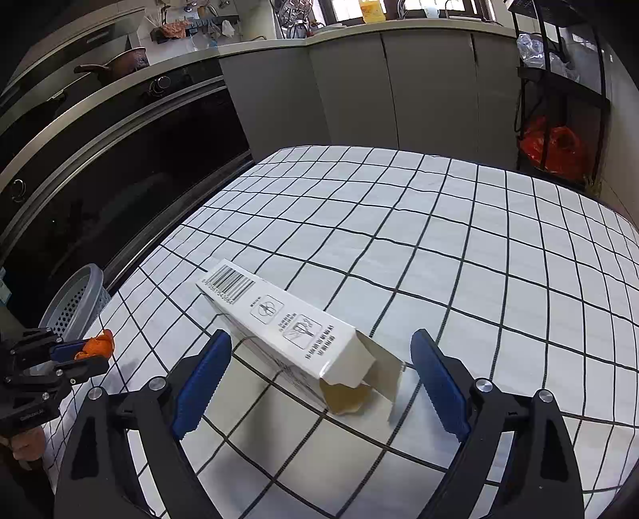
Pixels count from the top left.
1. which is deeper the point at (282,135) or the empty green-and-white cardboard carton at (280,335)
The point at (282,135).
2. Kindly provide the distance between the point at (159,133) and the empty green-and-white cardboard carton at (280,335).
687mm.
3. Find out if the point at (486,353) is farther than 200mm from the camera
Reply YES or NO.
NO.
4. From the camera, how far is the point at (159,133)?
471mm.
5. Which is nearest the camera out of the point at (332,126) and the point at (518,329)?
The point at (518,329).
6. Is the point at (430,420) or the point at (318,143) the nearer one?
The point at (430,420).
